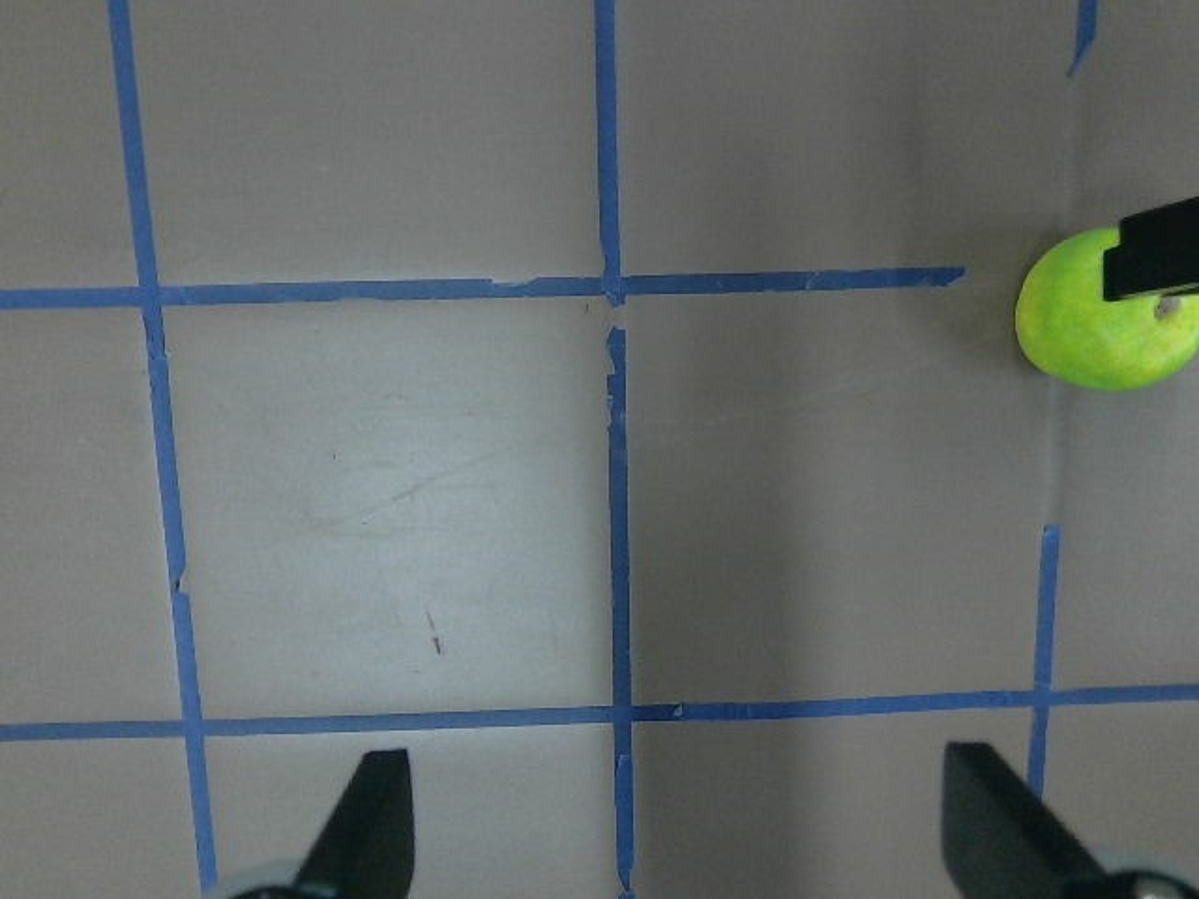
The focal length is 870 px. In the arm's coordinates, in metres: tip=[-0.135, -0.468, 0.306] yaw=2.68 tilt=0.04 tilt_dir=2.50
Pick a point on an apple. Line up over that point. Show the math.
Apple: at (1126, 345)
Where the gripper would land: (611, 490)
Error right in the picture ≈ 0.237 m
Error up in the picture ≈ 0.074 m
Picture right, in the arm's axes = (cos(yaw), sin(yaw)) = (cos(2.68), sin(2.68)) = (-0.895, 0.445)
Picture up, in the arm's axes = (-sin(yaw), cos(yaw)) = (-0.445, -0.895)
Move = error right × picture right + error up × picture up = 0.237 × (-0.895, 0.445) + 0.074 × (-0.445, -0.895) = (-0.245, 0.039) m
Goal = tip + move = (-0.135, -0.468) + (-0.245, 0.039) = (-0.380, -0.429) m
Distance to move = √((-0.245)² + 0.039²) = 0.248 m
Lined up before the move (within 0.02 m)? 0.248 ≥ 0.02, so no
